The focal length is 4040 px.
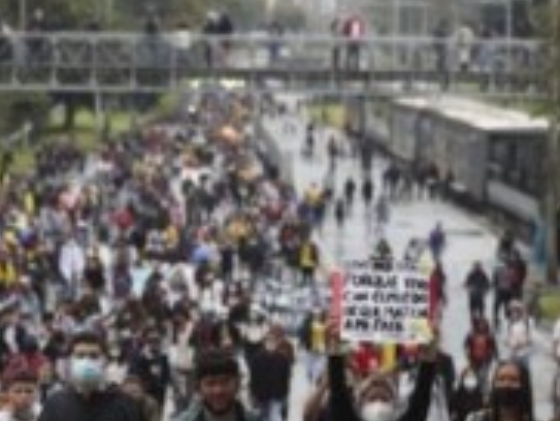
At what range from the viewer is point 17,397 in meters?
20.8

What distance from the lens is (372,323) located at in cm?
2364

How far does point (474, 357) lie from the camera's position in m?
37.1

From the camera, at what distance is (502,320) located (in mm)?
68857

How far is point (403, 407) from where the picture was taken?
17.8 meters

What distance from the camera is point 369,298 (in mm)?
23842

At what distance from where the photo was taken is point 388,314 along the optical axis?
2372cm

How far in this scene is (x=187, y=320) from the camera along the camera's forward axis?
54480mm

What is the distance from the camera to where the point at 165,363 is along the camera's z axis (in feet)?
129
